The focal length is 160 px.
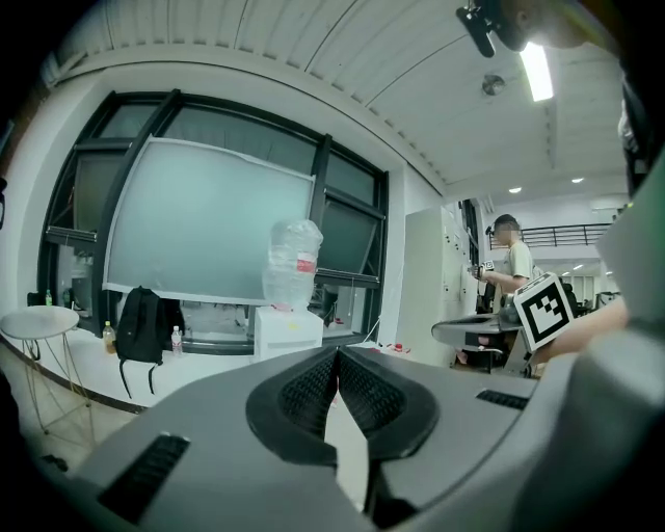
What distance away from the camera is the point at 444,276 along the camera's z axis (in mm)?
1210

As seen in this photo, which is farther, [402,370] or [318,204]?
[318,204]

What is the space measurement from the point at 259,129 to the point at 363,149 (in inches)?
45.57

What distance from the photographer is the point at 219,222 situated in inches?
40.09

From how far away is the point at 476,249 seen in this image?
448.6cm

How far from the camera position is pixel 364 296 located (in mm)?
1913

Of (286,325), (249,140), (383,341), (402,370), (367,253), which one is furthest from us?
(367,253)

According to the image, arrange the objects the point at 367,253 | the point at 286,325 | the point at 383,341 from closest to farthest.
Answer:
the point at 286,325 < the point at 383,341 < the point at 367,253

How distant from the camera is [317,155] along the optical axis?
1.469 m

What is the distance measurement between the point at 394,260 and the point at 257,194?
58.71 inches

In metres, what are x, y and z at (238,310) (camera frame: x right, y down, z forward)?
(-0.774, 0.345, 1.126)

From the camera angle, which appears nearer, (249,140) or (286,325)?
(286,325)

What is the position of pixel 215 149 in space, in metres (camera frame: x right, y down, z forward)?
(-1.000, -0.998, 0.941)

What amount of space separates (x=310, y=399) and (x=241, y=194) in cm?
142.5

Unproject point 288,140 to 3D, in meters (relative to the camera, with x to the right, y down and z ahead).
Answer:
(-0.478, -1.311, 1.327)

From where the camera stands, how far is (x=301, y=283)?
2.412 ft

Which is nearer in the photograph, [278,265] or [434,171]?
[278,265]

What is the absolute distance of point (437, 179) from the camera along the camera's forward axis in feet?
6.920

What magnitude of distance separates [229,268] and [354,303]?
144.3cm

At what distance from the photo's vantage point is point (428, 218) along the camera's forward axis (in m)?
1.368

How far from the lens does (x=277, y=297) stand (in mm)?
688

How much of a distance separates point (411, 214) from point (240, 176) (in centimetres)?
168.2

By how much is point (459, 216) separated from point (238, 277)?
13.455ft
